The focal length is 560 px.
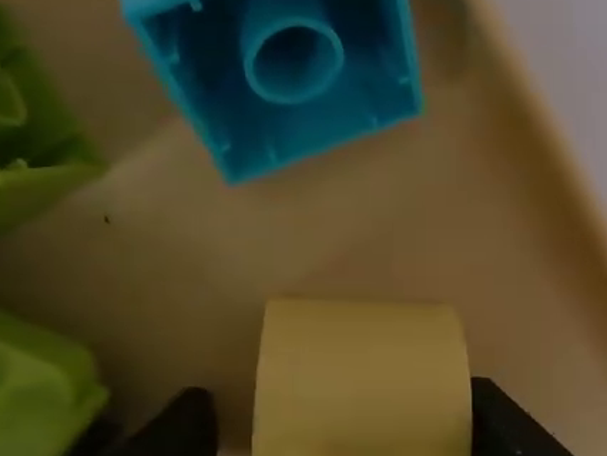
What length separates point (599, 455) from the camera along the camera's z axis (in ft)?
0.326

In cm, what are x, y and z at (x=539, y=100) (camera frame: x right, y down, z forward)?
(4.1, -2.2, 9.3)

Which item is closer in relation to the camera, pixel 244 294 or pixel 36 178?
pixel 36 178

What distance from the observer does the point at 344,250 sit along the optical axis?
0.321ft

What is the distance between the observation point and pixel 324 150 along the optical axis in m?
0.087

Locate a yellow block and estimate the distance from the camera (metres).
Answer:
(362, 412), 0.083 metres

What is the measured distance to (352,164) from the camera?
0.096 m

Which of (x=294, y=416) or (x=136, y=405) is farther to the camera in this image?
(x=136, y=405)

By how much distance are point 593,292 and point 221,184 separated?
6.9 cm

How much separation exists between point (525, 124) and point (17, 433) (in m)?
0.093

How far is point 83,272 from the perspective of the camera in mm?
101

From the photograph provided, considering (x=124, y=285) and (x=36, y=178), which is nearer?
(x=36, y=178)

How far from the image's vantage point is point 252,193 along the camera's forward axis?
97 millimetres

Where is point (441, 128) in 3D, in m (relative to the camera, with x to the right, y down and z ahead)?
(0.024, -0.017, 0.094)

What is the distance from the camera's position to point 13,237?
0.330 feet

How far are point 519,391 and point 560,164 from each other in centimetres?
4.1

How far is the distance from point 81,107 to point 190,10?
0.101ft

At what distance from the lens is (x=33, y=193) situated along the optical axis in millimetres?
82
